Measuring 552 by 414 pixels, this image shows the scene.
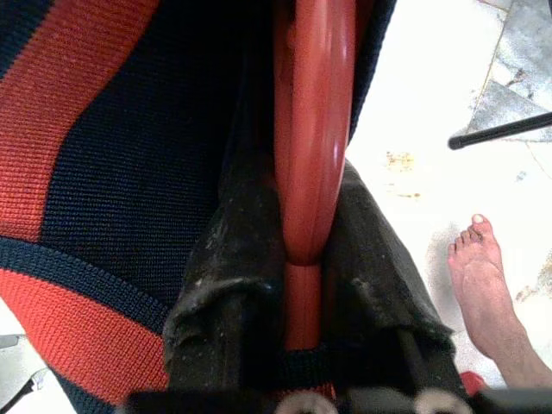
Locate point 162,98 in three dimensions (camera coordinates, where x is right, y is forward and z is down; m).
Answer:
(-0.028, 0.086, -0.026)

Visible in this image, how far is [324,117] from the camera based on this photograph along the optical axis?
5.2 centimetres

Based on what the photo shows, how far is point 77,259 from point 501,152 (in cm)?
81.0

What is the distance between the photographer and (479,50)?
67.9 cm

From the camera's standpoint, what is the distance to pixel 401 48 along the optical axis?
65.7 centimetres

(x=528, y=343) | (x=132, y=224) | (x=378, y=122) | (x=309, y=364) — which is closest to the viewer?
(x=309, y=364)

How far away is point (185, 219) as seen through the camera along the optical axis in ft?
0.294

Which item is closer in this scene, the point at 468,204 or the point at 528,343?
the point at 528,343

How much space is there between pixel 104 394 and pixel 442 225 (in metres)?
0.720

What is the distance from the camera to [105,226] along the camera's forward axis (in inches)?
3.18

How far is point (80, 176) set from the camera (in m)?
0.080

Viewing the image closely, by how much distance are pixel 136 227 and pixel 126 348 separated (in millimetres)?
28

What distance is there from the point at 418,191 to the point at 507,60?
1.048 feet

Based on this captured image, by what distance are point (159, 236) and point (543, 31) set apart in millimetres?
905

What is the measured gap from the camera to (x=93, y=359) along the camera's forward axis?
0.079 m

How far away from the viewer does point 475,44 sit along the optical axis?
0.677 m

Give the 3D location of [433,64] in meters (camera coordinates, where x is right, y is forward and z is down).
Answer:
(0.307, 0.668, -0.268)

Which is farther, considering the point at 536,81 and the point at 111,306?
the point at 536,81

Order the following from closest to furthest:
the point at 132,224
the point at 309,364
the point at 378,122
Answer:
the point at 309,364
the point at 132,224
the point at 378,122

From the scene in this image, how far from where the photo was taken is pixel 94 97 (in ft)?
0.267

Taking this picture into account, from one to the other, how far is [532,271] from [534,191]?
0.174 metres

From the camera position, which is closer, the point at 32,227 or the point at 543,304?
the point at 32,227

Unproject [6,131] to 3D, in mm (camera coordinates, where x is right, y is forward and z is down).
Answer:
(-59, 76, -16)
